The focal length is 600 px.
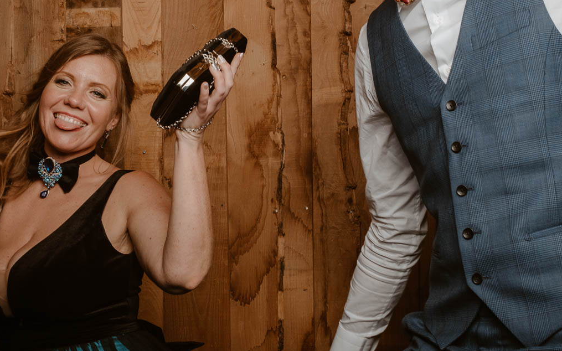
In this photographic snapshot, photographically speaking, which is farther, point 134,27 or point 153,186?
point 134,27

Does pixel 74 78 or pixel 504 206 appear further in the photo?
pixel 74 78

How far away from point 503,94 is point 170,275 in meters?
0.79

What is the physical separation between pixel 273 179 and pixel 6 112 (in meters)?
0.94

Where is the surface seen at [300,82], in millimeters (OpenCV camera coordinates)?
(63, -291, 1887)

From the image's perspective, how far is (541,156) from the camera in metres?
1.03

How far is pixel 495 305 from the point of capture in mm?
1056

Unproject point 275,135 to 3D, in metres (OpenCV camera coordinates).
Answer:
(-0.02, -0.13, 1.90)

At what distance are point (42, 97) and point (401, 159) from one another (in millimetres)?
955

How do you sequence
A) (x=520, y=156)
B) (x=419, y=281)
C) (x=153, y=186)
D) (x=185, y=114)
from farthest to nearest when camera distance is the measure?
(x=419, y=281), (x=153, y=186), (x=185, y=114), (x=520, y=156)

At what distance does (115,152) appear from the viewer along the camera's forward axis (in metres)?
1.75

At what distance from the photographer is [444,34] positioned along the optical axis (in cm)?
117

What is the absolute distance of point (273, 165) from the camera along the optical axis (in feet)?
6.25

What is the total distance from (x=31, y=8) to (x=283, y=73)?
89cm

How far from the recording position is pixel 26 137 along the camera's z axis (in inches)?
67.5

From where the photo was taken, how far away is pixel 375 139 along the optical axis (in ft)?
4.66

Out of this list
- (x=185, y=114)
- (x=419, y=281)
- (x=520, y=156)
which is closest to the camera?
(x=520, y=156)

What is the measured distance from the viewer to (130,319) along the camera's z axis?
1.46 metres

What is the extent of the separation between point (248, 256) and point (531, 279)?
105 cm

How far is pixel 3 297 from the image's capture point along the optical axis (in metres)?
1.44

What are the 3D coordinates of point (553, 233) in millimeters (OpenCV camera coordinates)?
(458, 97, 1012)

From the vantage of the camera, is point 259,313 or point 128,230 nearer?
point 128,230

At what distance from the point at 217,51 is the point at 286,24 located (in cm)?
65
